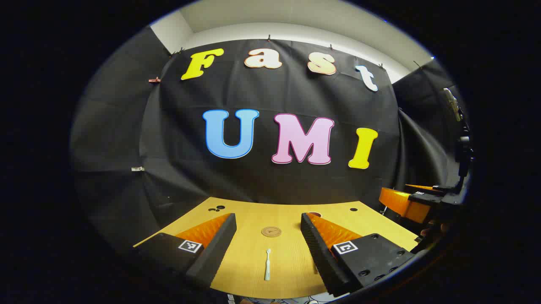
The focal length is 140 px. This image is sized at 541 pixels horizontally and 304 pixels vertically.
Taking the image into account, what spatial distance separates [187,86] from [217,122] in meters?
0.43

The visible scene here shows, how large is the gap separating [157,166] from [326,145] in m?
1.06

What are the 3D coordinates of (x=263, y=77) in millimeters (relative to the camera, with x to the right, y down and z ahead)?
(-39, -552, 716)

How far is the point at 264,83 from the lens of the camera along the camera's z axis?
2.364 ft

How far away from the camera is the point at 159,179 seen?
0.62m

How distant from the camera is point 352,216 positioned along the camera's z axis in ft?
2.01

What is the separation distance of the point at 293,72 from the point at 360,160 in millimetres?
784

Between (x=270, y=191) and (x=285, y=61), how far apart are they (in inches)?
38.83

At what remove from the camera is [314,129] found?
2.438 ft

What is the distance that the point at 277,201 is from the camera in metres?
0.83

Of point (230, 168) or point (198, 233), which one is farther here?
point (230, 168)

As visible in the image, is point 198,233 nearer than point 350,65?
Yes

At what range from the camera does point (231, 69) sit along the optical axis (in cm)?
70.6

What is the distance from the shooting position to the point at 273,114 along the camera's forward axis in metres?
0.74

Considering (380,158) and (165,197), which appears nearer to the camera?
(165,197)

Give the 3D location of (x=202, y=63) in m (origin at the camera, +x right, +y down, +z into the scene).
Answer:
(-0.512, -0.778, 0.698)

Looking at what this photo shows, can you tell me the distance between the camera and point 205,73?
70.1 centimetres
